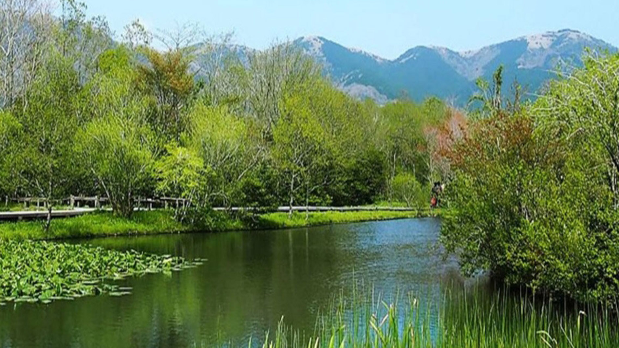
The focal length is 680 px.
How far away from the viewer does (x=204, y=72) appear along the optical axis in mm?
63388

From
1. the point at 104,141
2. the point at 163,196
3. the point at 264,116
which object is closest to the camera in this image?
the point at 104,141

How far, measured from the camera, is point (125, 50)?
52203mm

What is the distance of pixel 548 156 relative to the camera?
2043 centimetres

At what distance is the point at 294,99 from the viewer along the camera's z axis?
5139 cm

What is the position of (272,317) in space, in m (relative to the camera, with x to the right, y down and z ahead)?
(-0.91, 3.53, 16.68)

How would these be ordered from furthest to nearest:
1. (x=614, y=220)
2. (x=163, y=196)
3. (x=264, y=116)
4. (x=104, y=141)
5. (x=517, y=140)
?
(x=264, y=116) → (x=163, y=196) → (x=104, y=141) → (x=517, y=140) → (x=614, y=220)

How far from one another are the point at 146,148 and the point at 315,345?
1269 inches

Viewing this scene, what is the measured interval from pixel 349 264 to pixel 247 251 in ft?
20.3

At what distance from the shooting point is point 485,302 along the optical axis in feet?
60.4

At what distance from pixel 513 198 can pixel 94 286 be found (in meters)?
12.2

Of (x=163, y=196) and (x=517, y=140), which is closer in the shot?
(x=517, y=140)

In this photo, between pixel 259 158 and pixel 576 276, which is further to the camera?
pixel 259 158

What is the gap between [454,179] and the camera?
23.5 meters

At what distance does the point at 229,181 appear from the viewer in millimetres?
42347

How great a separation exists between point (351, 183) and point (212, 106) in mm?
21011

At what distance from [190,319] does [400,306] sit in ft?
17.7

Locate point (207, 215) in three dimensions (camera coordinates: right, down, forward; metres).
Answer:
(-6.14, 2.48, 40.79)

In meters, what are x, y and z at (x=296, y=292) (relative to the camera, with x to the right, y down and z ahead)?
(-0.40, 3.55, 20.38)

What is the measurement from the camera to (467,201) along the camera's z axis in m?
21.2

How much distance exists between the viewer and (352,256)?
29.3m

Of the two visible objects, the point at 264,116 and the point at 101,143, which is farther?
the point at 264,116

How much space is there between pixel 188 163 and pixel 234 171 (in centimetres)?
454
